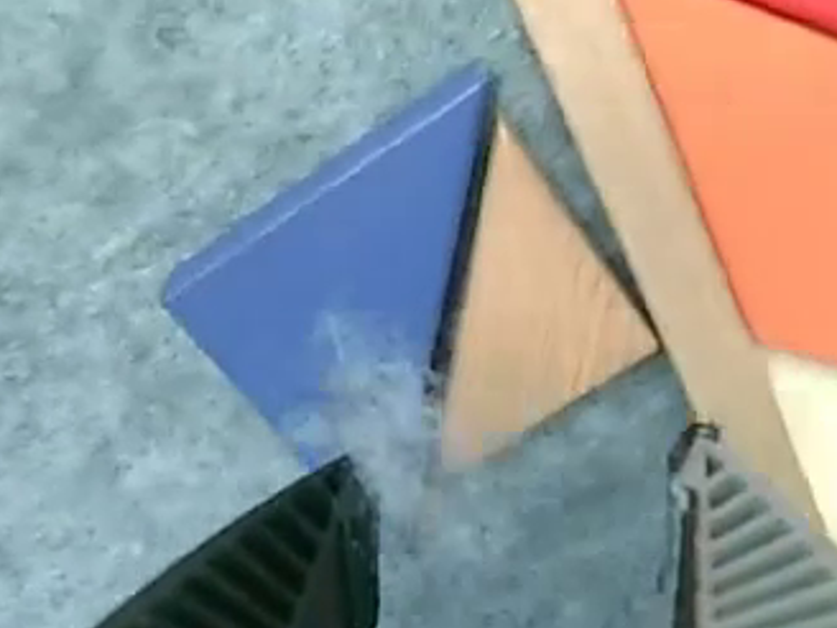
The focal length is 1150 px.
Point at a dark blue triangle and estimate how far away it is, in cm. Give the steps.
Position in the image: (353, 246)
Opposite edges: (233, 379), (480, 154)
Apparent size = √((480 - 233)² + (379 - 154)²) = 334 px
Real size ≈ 4.1 cm
Depth = focal length · real size / apparent size = 1150 · 4.1 / 334 = 14.1 cm
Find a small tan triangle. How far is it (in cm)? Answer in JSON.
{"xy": [547, 333], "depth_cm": 14.0}
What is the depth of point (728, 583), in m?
0.101
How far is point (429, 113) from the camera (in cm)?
13.0
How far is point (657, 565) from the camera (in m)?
0.166
